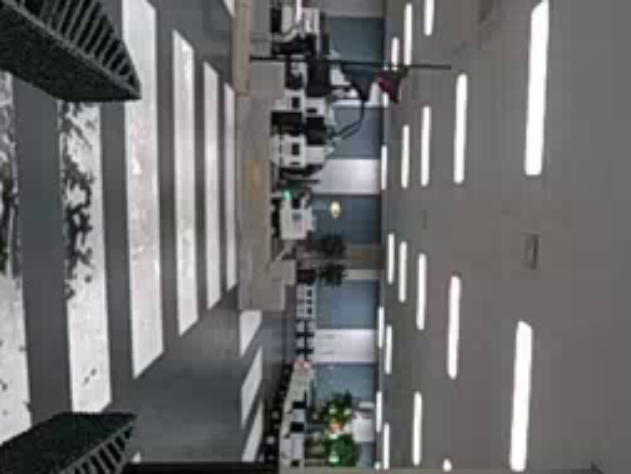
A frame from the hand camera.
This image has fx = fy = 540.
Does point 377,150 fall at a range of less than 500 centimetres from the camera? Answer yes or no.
no
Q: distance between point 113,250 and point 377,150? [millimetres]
approx 10457 millimetres
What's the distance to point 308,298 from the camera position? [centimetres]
Somewhere near 1309.1 centimetres.
